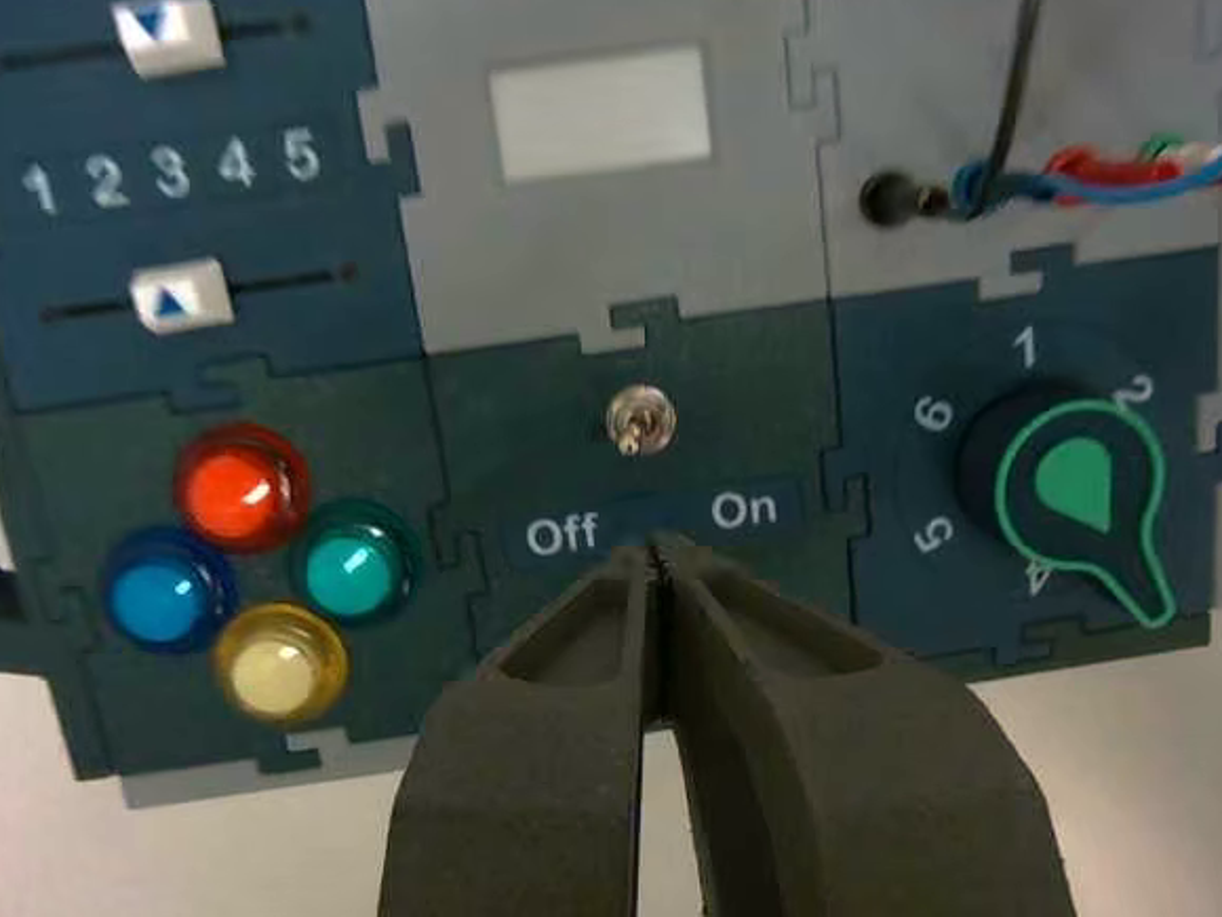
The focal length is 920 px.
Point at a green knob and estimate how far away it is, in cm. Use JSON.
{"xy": [1073, 485], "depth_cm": 21.8}
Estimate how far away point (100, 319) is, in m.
0.216
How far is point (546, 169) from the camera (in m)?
0.216
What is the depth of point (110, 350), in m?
0.218
